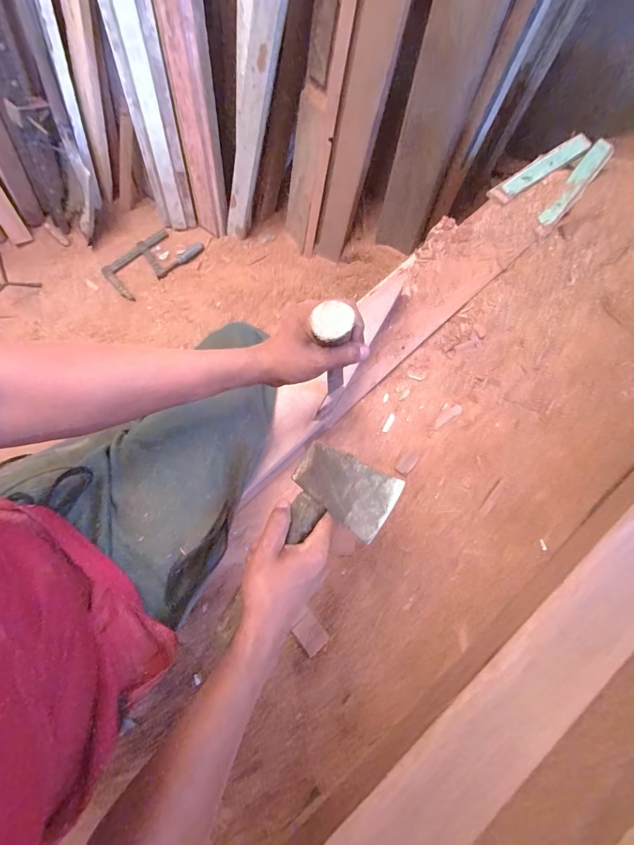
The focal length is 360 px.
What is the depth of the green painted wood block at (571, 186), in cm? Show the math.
Edge pixels: (608, 142), (541, 230)
Physical span ≈ 22.8 cm
Span in the image = √((608 - 541)² + (230 - 142)²) = 111 px
Distance = focal length × physical span / span in the image = 360 × 22.8 / 111 = 73.9 cm
